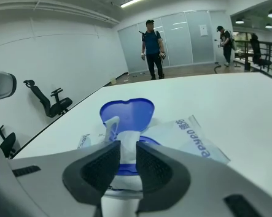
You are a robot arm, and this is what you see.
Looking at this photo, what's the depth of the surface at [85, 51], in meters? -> 2.48
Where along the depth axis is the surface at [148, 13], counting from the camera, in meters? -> 2.84
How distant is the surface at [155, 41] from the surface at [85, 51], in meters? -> 2.28
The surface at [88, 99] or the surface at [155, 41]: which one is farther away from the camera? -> surface at [155, 41]
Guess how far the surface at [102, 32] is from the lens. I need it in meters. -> 3.05
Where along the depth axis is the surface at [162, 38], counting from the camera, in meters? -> 3.40
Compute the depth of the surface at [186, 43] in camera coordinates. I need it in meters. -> 3.20
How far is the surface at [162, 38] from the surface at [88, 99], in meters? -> 4.49
